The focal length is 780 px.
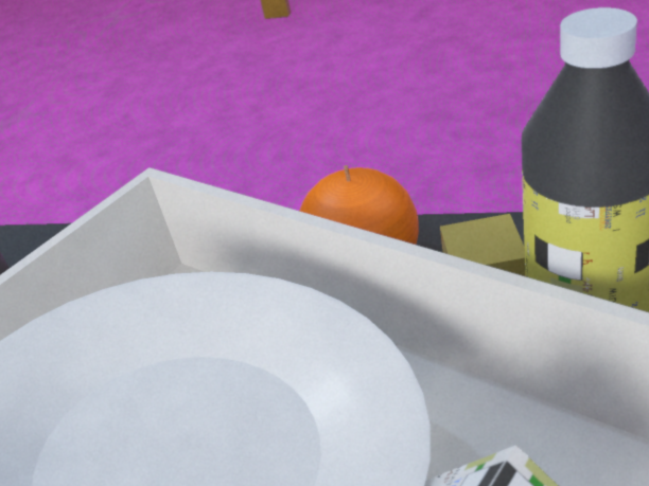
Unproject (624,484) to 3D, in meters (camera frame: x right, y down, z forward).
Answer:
(0.133, 0.108, 0.344)

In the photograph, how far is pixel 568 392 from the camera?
0.37 m

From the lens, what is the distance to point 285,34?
2533mm

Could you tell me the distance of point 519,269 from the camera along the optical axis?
1.387 ft

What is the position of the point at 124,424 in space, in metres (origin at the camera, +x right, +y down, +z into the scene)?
(-0.088, 0.080, 0.346)

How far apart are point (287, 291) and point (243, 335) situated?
31 millimetres

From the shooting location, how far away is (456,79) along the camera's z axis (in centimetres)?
207.0

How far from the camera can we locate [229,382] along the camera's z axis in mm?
365

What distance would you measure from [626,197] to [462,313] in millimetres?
98

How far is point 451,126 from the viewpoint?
188.5cm

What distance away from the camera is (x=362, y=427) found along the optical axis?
0.33m

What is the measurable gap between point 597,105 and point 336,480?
0.19 m

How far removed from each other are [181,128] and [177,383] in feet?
6.03

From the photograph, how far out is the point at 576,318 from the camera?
342 mm

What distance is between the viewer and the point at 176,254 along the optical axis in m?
0.53

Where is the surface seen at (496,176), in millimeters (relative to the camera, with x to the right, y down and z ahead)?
(374, -145, 1685)
